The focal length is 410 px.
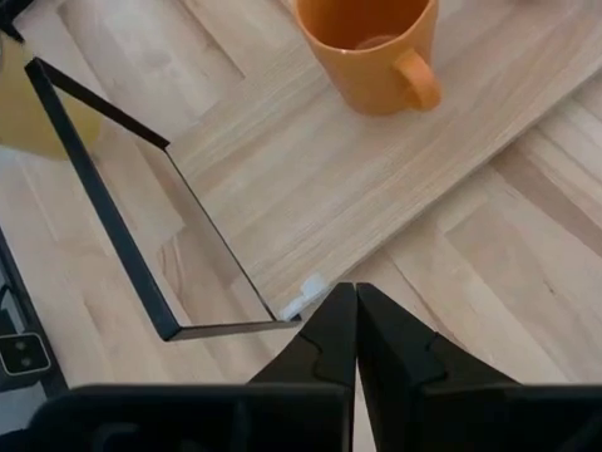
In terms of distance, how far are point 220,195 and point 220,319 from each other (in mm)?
115

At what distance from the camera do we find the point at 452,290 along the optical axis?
1.036ft

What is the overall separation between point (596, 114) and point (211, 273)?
357 millimetres

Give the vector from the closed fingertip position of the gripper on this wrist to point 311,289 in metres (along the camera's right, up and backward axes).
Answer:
(-0.008, -0.028, -0.192)

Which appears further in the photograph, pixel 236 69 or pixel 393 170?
pixel 236 69

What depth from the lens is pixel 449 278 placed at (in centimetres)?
31.9

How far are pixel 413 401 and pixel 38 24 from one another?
66.5 centimetres

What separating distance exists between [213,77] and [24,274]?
300 millimetres

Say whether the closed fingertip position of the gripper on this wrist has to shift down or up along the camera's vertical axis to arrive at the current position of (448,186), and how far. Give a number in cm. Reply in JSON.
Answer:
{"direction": "up", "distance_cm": 4.7}

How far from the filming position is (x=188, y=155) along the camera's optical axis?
36.2 centimetres

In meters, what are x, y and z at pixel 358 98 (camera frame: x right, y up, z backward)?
(0.042, 0.093, -0.293)

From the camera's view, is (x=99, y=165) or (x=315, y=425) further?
(x=99, y=165)

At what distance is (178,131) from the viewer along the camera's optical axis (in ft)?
1.422

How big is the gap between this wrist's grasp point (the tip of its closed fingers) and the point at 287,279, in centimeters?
20.2

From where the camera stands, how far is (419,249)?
13.03 inches

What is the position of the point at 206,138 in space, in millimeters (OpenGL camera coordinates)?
(-83, 77, -361)

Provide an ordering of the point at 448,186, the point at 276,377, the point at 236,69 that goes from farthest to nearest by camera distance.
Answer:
1. the point at 236,69
2. the point at 448,186
3. the point at 276,377

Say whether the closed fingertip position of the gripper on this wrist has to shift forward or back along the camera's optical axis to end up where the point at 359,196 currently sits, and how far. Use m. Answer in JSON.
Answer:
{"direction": "forward", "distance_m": 0.196}

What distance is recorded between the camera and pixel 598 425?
0.114 feet

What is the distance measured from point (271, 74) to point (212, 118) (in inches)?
2.56

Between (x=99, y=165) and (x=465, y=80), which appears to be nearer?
(x=465, y=80)

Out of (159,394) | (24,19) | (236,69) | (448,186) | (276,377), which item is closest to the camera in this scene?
(159,394)

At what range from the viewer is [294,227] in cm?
31.5

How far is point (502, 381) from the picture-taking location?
5.8cm

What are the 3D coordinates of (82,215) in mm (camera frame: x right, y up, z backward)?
(-237, 12, -451)

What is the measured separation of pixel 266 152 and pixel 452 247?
17.1 centimetres

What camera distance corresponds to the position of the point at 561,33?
11.14 inches
